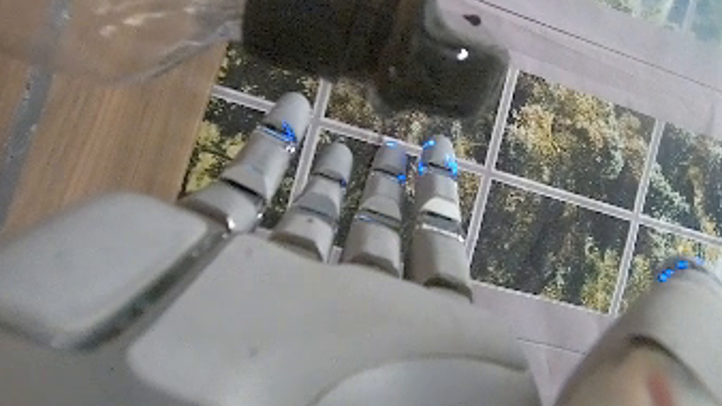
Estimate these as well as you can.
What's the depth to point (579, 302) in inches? Approximately 21.5 inches
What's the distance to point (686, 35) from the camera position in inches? Approximately 19.9 inches
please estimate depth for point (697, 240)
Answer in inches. Approximately 21.2 inches
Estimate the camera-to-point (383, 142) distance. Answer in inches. Approximately 20.3 inches
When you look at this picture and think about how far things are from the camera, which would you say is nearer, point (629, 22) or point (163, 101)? Point (163, 101)
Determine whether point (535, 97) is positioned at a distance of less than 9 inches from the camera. No
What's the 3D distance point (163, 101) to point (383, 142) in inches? Approximately 8.3 inches
